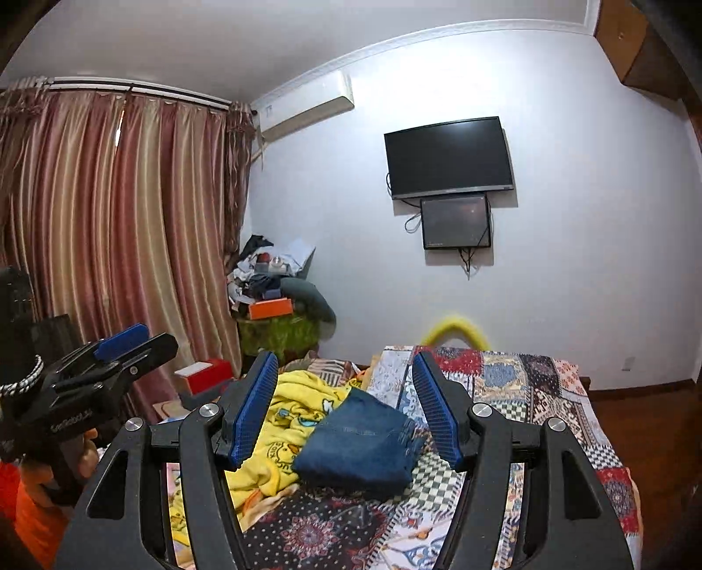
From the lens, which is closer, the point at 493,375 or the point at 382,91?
the point at 493,375

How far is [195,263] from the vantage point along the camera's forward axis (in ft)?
5.203

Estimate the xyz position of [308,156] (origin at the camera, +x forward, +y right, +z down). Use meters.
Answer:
(1.757, -0.242, -0.962)

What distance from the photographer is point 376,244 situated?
1.630 m

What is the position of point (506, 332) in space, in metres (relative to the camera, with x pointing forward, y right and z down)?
(1.318, 0.925, 0.234)

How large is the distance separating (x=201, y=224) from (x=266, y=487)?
167.6 centimetres

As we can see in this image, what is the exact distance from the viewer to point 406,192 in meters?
1.411

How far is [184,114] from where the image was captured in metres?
1.446

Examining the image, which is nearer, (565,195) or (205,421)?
(205,421)

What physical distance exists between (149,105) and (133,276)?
123.7 cm

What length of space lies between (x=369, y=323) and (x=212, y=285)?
42.26 inches

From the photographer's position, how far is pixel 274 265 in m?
1.725

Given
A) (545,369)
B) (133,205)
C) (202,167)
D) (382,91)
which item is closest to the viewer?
(545,369)

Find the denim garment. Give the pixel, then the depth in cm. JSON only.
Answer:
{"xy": [359, 443], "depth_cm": 47.1}

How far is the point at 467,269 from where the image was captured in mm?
1378

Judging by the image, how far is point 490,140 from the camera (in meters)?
1.100

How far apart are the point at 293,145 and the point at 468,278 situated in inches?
60.45

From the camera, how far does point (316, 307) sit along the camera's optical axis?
5.700 feet
